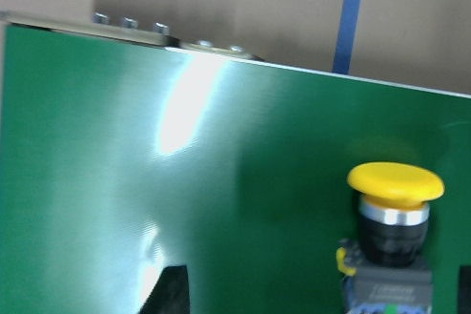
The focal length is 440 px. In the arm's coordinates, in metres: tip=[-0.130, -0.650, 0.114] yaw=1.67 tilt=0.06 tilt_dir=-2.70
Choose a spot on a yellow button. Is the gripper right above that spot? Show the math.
Yellow button: pixel (391, 185)
Going straight down, the gripper lands at: (322, 227)
Gap right in the picture ≈ 0.030 m
Gap up in the picture ≈ 0.023 m
Picture right, in the arm's axes = (cos(yaw), sin(yaw)) = (cos(1.67), sin(1.67)) = (-0.099, 0.995)
Picture up, in the arm's axes = (-sin(yaw), cos(yaw)) = (-0.995, -0.099)
Move = gap right * picture right + gap up * picture up = 0.030 * (-0.099, 0.995) + 0.023 * (-0.995, -0.099) = (-0.026, 0.028) m
Target = tip + move = (-0.130, -0.650) + (-0.026, 0.028) = (-0.156, -0.622) m
Distance to move = sqrt((-0.026)^2 + 0.028^2) = 0.038 m
Lined up (within 0.02 m)? 0.038 >= 0.02, so no
